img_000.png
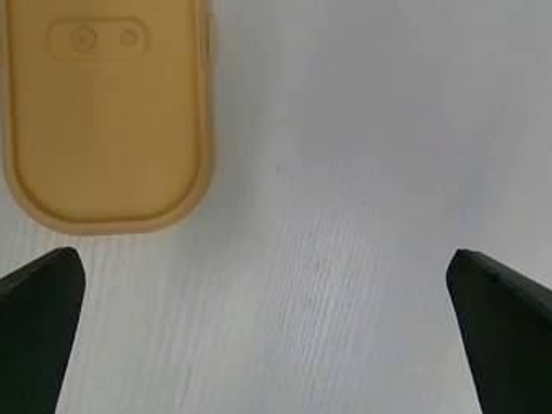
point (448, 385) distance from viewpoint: 0.335 metres
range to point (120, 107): 0.303 metres
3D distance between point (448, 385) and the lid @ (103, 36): 0.249 metres
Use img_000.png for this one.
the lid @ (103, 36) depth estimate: 0.300 metres
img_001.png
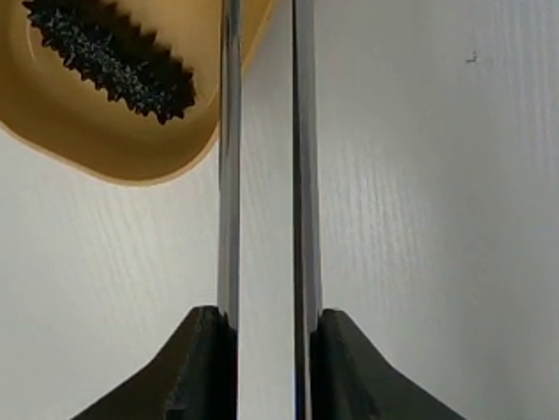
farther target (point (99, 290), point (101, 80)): Point (99, 290)
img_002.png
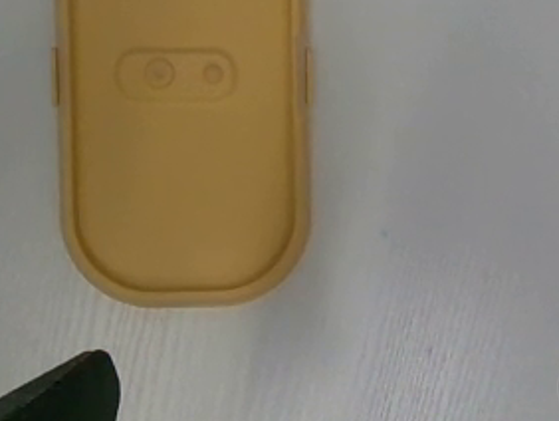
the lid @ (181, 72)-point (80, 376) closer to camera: Point (80, 376)
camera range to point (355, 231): 0.326 metres
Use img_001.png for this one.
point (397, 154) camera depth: 0.298 metres
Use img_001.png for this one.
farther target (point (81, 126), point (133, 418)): Point (81, 126)
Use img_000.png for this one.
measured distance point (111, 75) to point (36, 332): 0.202 metres
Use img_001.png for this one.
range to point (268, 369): 0.346 metres
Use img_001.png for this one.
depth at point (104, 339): 0.348 metres
